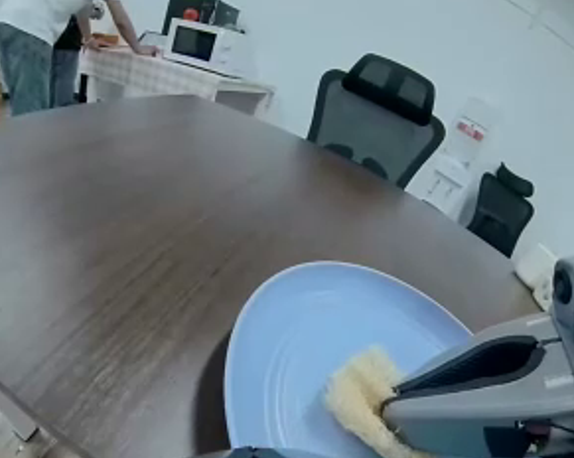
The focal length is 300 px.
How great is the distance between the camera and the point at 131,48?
1.707m

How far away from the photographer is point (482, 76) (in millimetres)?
2216

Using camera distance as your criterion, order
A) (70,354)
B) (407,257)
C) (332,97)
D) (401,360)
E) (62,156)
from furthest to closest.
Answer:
(332,97) > (407,257) > (62,156) > (401,360) > (70,354)

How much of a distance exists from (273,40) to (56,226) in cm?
284.0

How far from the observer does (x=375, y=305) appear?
0.841ft

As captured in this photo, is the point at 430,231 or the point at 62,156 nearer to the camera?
the point at 62,156

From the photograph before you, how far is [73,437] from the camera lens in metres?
0.095

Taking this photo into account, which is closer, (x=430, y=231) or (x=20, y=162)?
(x=20, y=162)

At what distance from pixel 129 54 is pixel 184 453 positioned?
2.231 m

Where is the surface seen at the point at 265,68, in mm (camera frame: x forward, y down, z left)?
(2608, -1424, 164)

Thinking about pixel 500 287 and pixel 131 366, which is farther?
pixel 500 287

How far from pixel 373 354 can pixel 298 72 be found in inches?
108.98

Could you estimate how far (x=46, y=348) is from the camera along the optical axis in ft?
0.406

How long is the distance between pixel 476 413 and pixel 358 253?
26.0cm

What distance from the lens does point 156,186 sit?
1.030 ft

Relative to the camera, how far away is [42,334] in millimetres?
129

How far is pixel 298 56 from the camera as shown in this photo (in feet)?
8.263

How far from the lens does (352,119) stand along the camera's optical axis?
1.257 m

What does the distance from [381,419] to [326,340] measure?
73 millimetres

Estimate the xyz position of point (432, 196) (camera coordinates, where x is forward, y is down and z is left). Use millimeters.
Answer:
(2398, -297, -1177)

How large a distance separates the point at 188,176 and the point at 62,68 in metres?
1.634

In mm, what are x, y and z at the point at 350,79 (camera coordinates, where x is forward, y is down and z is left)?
(1197, -600, -254)

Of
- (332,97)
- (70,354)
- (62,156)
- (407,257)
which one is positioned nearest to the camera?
(70,354)
